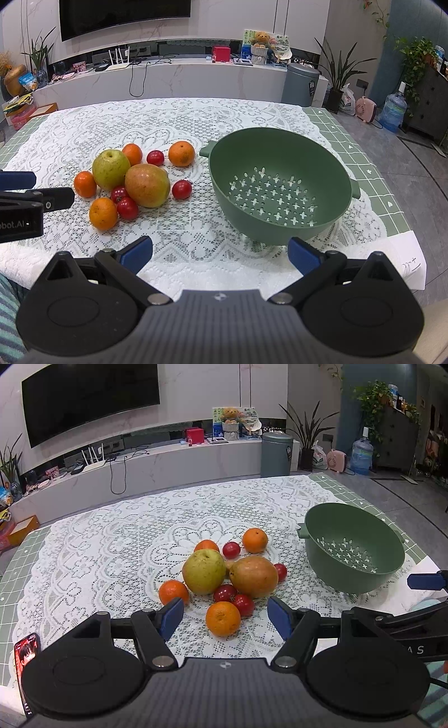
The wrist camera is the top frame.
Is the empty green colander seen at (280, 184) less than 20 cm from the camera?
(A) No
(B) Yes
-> (A)
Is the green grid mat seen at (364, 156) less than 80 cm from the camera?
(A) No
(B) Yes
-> (B)
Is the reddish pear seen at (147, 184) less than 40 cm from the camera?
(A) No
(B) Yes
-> (B)
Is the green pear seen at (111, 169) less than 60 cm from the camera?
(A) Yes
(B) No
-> (A)
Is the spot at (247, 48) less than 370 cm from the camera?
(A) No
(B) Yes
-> (B)
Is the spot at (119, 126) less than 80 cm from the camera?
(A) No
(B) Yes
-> (B)
